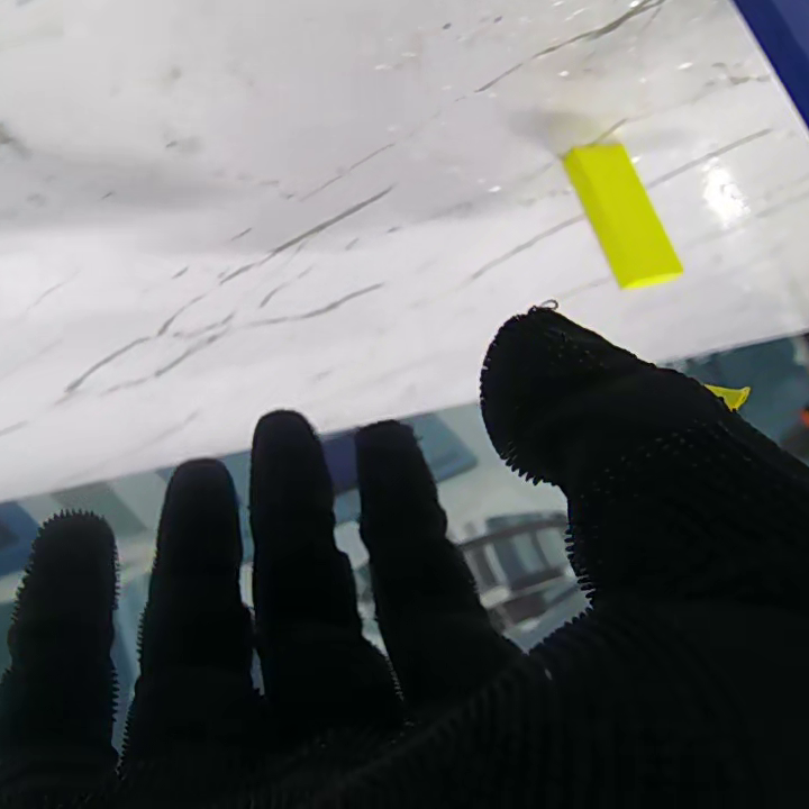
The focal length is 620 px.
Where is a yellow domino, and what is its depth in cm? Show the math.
Location: (608, 187)
Opposite edges: (588, 145), (654, 283)
Size in pixels = sqrt((654 - 588)^2 + (283 - 145)^2) = 153 px
Actual size: about 4.2 cm
Depth = focal length * actual size / size in pixels = 620 * 4.2 / 153 = 17.0 cm
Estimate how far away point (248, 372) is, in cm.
26.4
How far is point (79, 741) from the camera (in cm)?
10.2
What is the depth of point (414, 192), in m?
0.166
